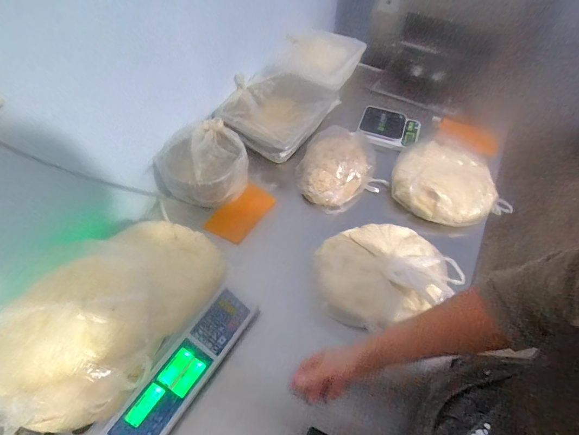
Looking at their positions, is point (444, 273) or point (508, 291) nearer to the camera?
point (508, 291)

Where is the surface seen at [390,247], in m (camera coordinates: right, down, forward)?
(0.227, 0.066, 0.695)

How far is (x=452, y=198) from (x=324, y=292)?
0.423 metres

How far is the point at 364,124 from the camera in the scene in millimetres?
1058

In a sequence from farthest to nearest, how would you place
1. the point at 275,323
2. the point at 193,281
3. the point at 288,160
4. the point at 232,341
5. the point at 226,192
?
1. the point at 288,160
2. the point at 226,192
3. the point at 275,323
4. the point at 232,341
5. the point at 193,281

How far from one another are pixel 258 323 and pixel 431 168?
59.5 cm

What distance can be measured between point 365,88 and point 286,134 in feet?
1.417

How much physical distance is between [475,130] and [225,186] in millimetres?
879

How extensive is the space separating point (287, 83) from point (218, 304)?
74.7 centimetres

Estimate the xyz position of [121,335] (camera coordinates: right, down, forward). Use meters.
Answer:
(-0.240, 0.168, 0.442)

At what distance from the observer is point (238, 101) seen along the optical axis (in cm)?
93.8

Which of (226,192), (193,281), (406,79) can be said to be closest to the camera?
(193,281)

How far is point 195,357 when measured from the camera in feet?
1.897

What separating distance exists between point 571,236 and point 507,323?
0.697 m

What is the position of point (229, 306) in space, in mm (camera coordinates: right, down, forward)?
(-121, 179, 624)

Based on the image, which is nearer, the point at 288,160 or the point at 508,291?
the point at 508,291

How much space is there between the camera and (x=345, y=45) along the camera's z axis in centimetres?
113.4

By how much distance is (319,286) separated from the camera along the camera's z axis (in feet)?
2.193

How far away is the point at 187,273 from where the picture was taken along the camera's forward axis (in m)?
0.550

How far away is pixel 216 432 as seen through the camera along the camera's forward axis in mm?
623

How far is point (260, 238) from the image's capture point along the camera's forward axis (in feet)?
2.596

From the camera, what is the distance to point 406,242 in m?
0.710

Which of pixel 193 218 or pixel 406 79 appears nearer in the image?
pixel 193 218
